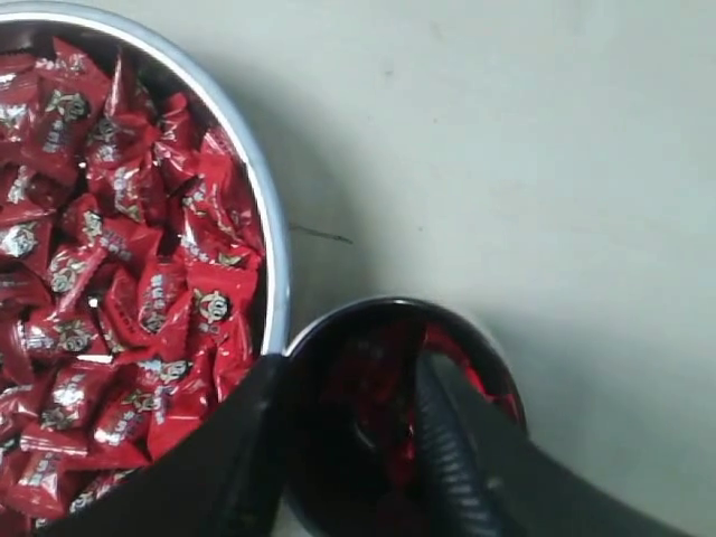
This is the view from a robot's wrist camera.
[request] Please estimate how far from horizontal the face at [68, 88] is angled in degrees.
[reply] 23 deg
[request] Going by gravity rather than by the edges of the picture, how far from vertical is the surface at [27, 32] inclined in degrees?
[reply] 22 deg
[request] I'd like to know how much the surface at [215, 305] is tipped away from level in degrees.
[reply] 11 deg
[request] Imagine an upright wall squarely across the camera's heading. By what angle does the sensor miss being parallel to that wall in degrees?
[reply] 80 deg
